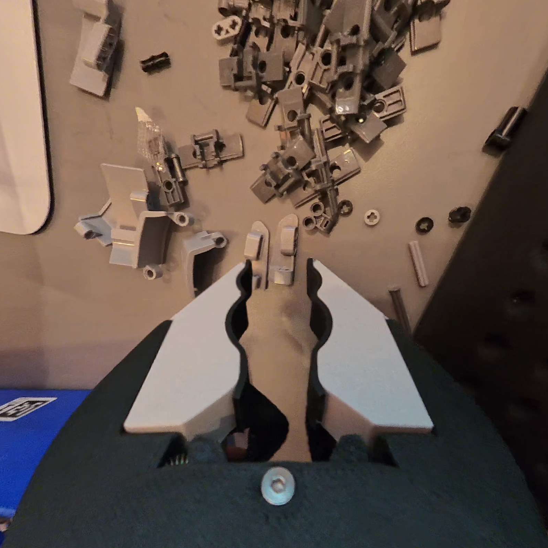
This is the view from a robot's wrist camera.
Which one is more distant from the lens: pixel (448, 16) or pixel (84, 403)? Answer: pixel (448, 16)
How far does the camera sit from pixel (398, 194) (centimeters)? Round it. Answer: 14 cm
What's the camera's distance to pixel (469, 158) (centimeters)? Round it. Answer: 13 cm
